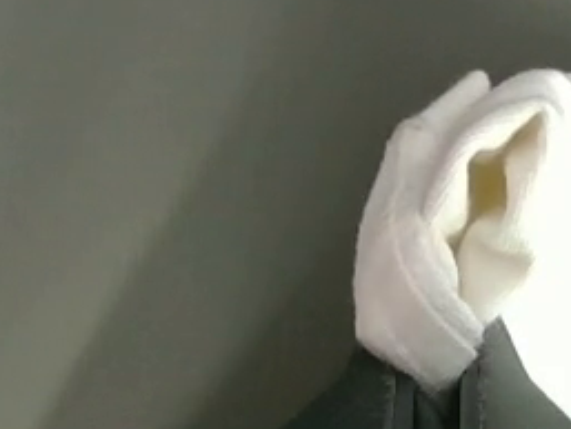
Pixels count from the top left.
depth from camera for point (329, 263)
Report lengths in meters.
0.260 meters
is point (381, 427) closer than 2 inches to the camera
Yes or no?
no
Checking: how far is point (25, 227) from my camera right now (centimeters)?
22.5 centimeters
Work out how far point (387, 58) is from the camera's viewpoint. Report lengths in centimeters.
24.1 centimeters
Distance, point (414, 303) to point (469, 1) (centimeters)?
15.2 centimeters
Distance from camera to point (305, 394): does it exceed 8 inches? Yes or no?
yes
